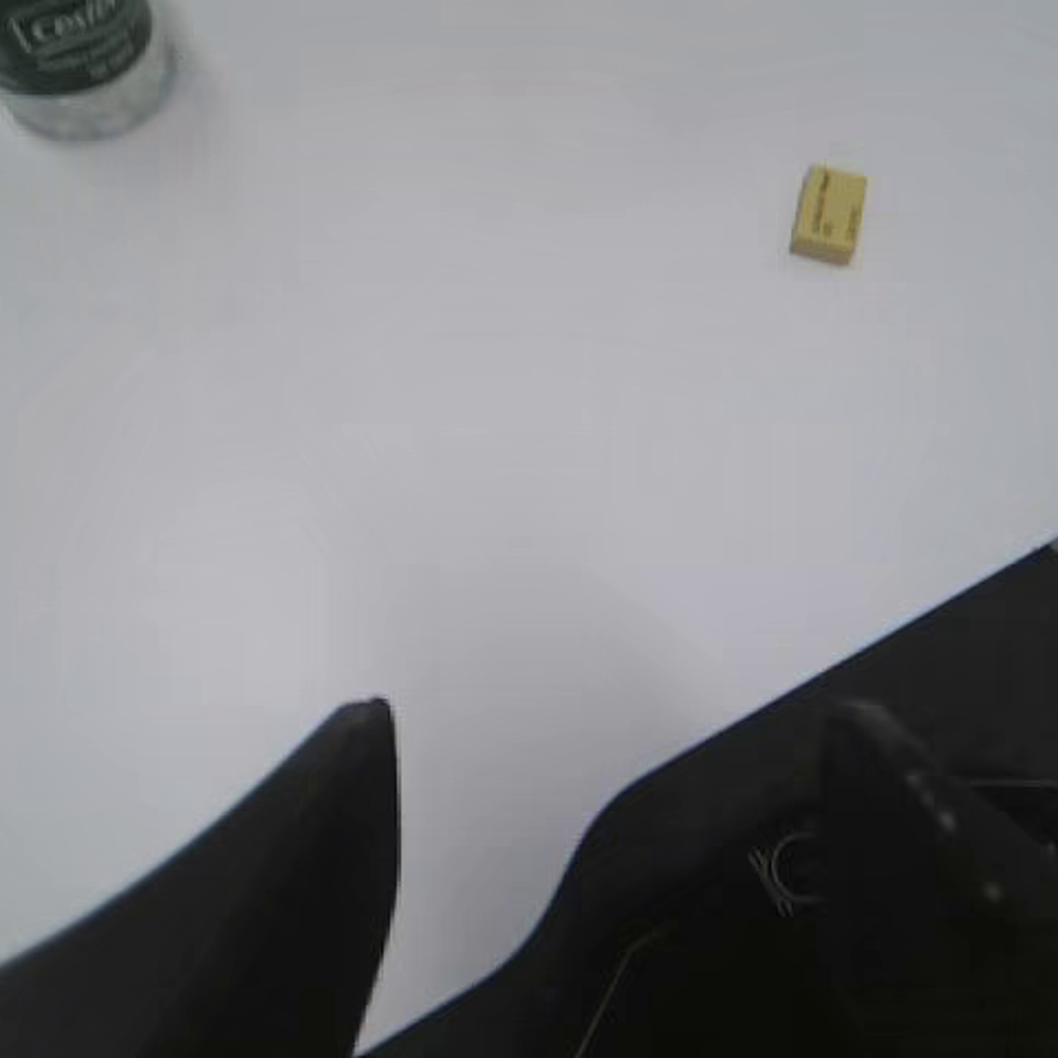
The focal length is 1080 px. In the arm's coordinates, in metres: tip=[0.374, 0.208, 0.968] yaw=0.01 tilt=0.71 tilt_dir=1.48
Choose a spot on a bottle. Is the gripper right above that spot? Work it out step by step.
Bottle: pixel (80, 67)
Going straight down, the gripper lands at: (529, 843)
Error right in the picture ≈ -0.146 m
Error up in the picture ≈ 0.226 m
Picture right, in the arm's axes = (cos(yaw), sin(yaw)) = (cos(0.01), sin(0.01)) = (1.000, 0.010)
Picture up, in the arm's axes = (-sin(yaw), cos(yaw)) = (-0.010, 1.000)
Move = error right × picture right + error up × picture up = -0.146 × (1.000, 0.010) + 0.226 × (-0.010, 1.000) = (-0.148, 0.225) m
New position = tip + move = (0.374, 0.208) + (-0.148, 0.225) = (0.226, 0.433) m
Length of the move = √((-0.148)² + 0.225²) = 0.269 m
Lined up (within 0.02 m)? 0.269 ≥ 0.02, so no
